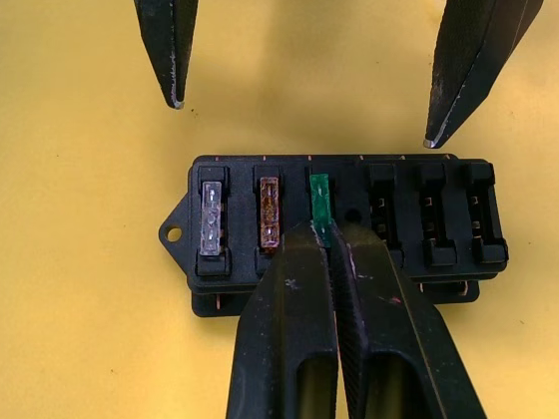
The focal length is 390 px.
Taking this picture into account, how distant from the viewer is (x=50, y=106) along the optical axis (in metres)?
0.137

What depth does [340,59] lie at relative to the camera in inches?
5.98

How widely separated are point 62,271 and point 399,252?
0.106 m

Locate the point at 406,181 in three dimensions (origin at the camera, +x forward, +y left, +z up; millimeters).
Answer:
(116, -38, 9)

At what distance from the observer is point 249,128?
143mm

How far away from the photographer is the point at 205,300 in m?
0.114

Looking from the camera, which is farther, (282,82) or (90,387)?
(282,82)

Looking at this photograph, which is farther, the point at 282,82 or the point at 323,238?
the point at 282,82

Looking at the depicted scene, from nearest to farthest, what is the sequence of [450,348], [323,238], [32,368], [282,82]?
[450,348] < [323,238] < [32,368] < [282,82]

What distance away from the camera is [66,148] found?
0.135 meters

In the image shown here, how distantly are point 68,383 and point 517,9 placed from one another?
16.1 centimetres

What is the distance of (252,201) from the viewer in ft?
0.356

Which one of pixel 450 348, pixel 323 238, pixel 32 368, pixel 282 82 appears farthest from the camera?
pixel 282 82

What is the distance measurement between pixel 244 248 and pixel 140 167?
56 millimetres

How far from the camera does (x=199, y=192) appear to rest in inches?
4.19

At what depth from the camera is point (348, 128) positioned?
0.481 feet

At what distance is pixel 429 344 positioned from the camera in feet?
0.198

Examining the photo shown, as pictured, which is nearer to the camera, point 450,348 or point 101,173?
point 450,348

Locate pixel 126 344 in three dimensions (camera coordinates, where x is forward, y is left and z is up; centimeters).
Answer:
(12.5, 4.9, -4.3)

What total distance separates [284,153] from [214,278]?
0.058m

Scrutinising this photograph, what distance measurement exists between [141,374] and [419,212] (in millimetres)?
99

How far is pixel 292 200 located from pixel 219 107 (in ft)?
0.179

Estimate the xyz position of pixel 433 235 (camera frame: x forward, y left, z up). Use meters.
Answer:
(0.115, -0.046, -0.008)
